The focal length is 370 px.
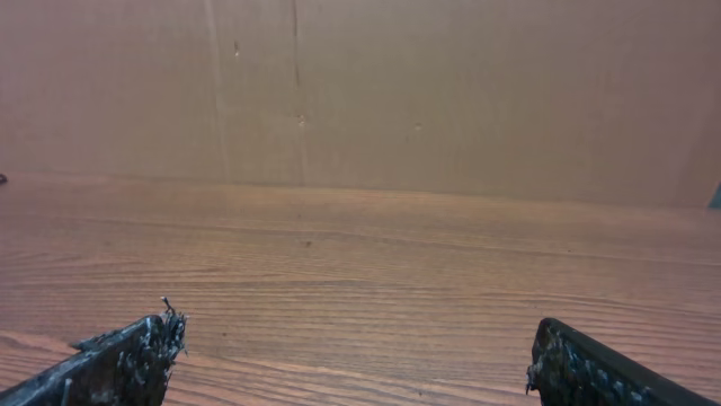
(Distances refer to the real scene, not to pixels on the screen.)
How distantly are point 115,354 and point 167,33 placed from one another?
2.115 ft

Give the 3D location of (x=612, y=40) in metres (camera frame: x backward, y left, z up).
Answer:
(-0.506, -0.356, 0.225)

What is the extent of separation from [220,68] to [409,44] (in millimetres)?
306

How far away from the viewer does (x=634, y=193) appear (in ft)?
1.925

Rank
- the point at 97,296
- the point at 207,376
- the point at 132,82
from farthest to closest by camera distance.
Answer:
the point at 132,82, the point at 97,296, the point at 207,376

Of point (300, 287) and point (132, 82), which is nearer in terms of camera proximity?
point (300, 287)

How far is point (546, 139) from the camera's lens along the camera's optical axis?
0.571 m

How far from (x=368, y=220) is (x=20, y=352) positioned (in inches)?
15.61

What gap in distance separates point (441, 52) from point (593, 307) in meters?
0.389

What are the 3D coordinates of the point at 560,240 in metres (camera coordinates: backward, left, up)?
(-0.488, -0.273, -0.053)

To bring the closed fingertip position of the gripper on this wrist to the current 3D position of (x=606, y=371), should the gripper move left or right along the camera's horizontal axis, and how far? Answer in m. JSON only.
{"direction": "right", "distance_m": 0.048}

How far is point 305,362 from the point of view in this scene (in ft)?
1.018

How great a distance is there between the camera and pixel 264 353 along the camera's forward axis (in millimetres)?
319

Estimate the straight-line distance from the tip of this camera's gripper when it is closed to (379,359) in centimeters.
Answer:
24.2

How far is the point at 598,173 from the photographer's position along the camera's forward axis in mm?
582

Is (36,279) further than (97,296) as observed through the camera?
Yes

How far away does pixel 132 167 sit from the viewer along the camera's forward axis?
0.688 m

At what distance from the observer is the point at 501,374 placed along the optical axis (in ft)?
0.981

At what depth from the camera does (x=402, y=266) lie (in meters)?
0.436

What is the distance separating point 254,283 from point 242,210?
193 mm

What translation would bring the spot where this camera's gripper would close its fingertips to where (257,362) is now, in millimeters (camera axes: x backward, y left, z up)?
(-215, 85, -103)

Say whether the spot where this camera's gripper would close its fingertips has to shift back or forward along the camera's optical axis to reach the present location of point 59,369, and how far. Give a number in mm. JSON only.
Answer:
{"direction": "back", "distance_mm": 32}

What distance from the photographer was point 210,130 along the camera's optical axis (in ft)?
2.092

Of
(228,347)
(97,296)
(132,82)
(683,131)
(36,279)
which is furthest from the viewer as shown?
(132,82)

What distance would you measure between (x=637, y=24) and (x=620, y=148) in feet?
0.575

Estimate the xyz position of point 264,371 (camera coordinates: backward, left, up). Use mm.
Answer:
(-302, 77, -141)

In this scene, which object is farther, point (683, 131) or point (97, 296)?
point (683, 131)
